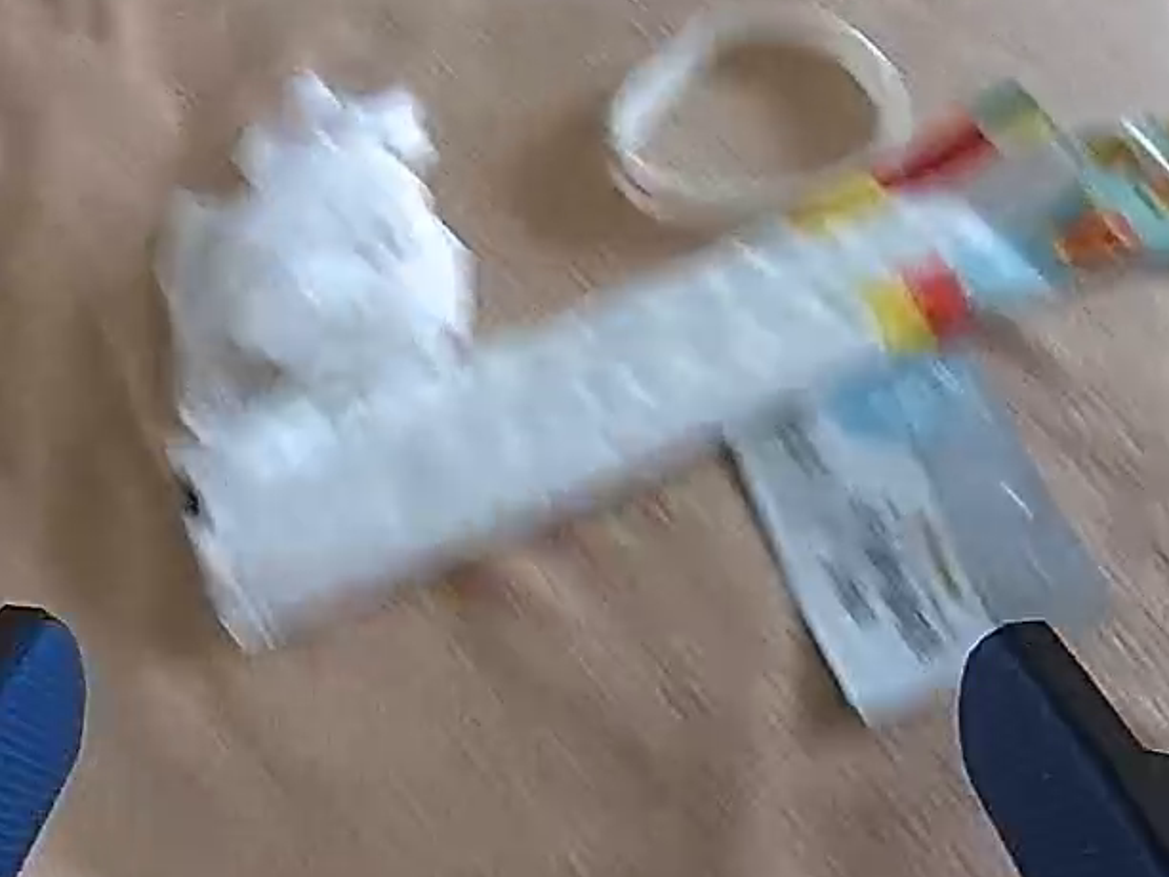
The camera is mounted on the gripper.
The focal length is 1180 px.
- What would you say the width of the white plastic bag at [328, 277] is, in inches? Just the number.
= 2
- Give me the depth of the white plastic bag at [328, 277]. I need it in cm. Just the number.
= 21
